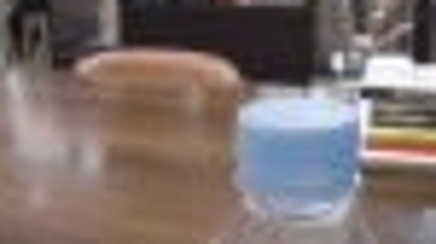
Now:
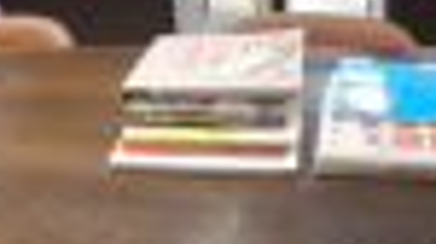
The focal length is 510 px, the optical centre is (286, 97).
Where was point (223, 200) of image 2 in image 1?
out of view
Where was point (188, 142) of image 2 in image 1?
out of view
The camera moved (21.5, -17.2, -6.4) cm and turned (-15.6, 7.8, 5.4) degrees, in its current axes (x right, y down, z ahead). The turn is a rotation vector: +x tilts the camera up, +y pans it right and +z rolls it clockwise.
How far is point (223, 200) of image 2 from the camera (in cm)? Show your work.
Same point in image 1: out of view, so can't triangulate
Depth by eye ~ 57.3 cm
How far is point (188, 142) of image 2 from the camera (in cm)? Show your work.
Same point in image 1: out of view, so can't triangulate
Depth by eye ~ 63.0 cm
